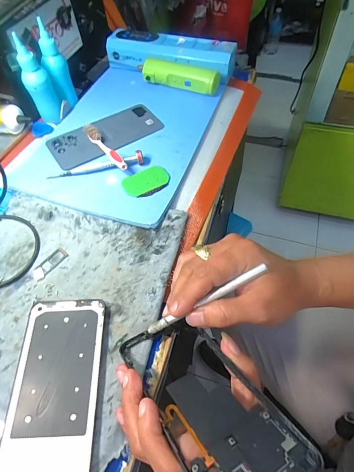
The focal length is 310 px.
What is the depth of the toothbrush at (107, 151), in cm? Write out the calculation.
Opposite edges: (85, 126), (125, 170)
Real size across the view: about 7.7 cm
Size in the image = sqrt((125 - 85)^2 + (170 - 126)^2) = 59 px
Depth = focal length * real size / size in the image = 310 * 7.7 / 59 = 40.5 cm
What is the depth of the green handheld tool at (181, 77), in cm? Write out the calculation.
Opposite edges: (142, 68), (219, 84)
Real size across the view: about 12.2 cm
Size in the image = sqrt((219 - 142)^2 + (84 - 68)^2) = 79 px
Depth = focal length * real size / size in the image = 310 * 12.2 / 79 = 47.9 cm
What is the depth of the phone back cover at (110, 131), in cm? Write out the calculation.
Opposite edges: (53, 157), (154, 115)
Real size across the view: about 15.5 cm
Size in the image = sqrt((154 - 53)^2 + (157 - 115)^2) = 109 px
Depth = focal length * real size / size in the image = 310 * 15.5 / 109 = 44.1 cm
